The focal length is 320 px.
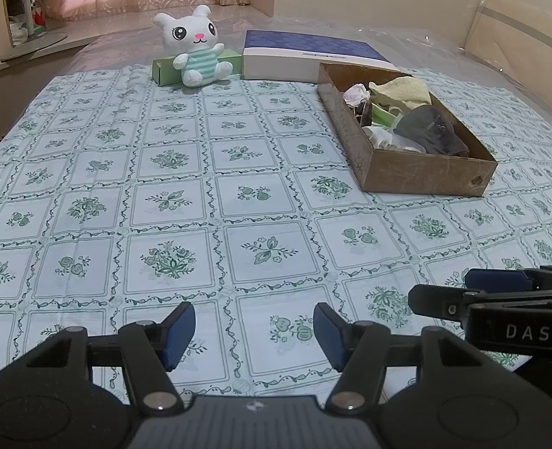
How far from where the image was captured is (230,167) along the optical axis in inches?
16.05

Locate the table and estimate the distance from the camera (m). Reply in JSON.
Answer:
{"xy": [178, 199], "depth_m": 0.357}

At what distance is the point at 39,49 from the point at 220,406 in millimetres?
1699

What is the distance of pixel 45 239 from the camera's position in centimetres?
29.0

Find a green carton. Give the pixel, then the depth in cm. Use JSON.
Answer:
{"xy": [165, 71], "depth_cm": 58.6}

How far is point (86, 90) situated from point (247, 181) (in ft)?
1.617

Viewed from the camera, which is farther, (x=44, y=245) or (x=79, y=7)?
(x=79, y=7)

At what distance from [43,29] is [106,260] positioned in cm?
199.0

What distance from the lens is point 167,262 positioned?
0.961ft

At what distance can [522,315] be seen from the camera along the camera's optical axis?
0.371 feet

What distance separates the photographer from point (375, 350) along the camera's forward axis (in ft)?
0.275

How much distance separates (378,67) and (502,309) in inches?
25.75

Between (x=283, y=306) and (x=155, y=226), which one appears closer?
(x=283, y=306)

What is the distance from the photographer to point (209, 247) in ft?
1.023

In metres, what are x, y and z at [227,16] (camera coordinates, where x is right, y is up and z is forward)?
(-0.223, 1.031, 1.336)

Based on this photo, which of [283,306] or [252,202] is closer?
[283,306]

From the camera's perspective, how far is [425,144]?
0.419 m

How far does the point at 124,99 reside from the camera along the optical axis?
0.537 meters

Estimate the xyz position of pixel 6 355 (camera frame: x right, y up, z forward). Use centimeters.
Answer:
(-23.9, -11.7, 19.3)
